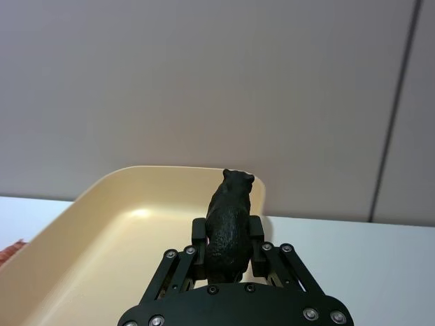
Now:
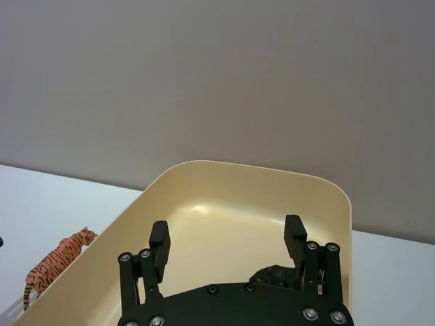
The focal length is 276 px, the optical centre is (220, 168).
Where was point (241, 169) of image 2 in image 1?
[174, 171]
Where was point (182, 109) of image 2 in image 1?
[112, 119]
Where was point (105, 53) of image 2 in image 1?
[33, 70]
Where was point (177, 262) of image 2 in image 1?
[117, 264]
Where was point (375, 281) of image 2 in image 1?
hidden
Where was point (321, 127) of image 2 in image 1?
[234, 125]
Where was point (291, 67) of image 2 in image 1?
[198, 74]
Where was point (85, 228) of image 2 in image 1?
[20, 240]
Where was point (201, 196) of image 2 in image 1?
[141, 200]
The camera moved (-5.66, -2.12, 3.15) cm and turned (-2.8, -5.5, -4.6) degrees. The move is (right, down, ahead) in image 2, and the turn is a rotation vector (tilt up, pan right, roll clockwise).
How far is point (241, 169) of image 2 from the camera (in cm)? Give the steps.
In image 1: (174, 171)
Lens distortion: small
Without the rotation = (174, 171) rotated by (2.8, 5.5, 4.6) degrees = (201, 155)
Parallax in x = 201 - 241 = -40 px
Pixels from centre = 201 - 220 = -19 px
Depth = (focal length * move right - pixels from centre * move ahead) / parallax = (276 * (-5.66) - (-19) * 3.15) / (-40) = (-1562.16 - (-59.85)) / (-40) = -1502.31 / (-40) = 37.6 cm
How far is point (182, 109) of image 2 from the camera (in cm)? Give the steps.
In image 1: (112, 119)
Lens distortion: small
Without the rotation = (112, 119) rotated by (2.8, 5.5, 4.6) degrees = (145, 99)
Parallax in x = 145 - 182 = -37 px
Pixels from centre = 145 - 220 = -75 px
Depth = (focal length * move right - pixels from centre * move ahead) / parallax = (276 * (-5.66) - (-75) * 3.15) / (-37) = (-1562.16 - (-236.25)) / (-37) = -1325.91 / (-37) = 35.8 cm
